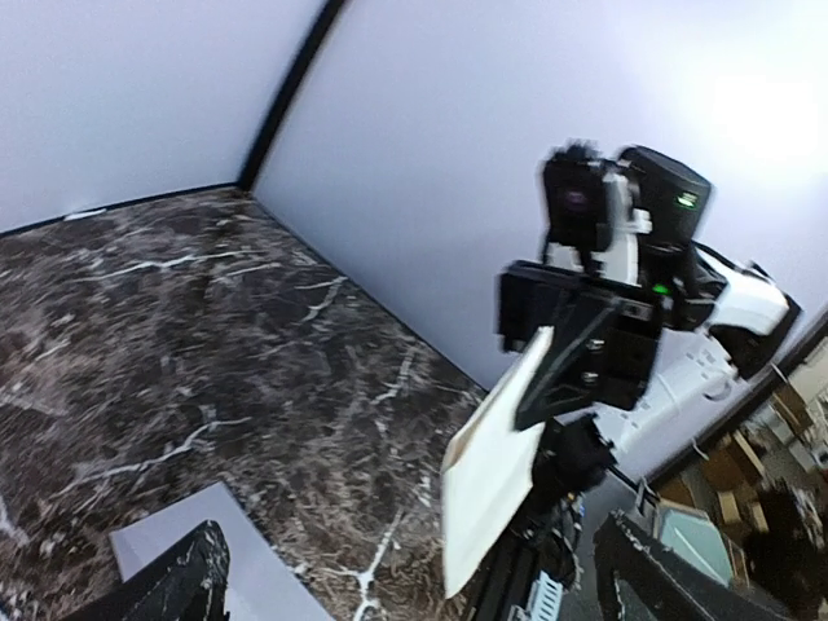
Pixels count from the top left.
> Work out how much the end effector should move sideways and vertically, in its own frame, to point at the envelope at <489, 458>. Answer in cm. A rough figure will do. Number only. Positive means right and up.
[3, -4]
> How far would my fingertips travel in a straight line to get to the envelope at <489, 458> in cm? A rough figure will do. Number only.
9
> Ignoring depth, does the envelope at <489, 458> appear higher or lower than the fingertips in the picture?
higher
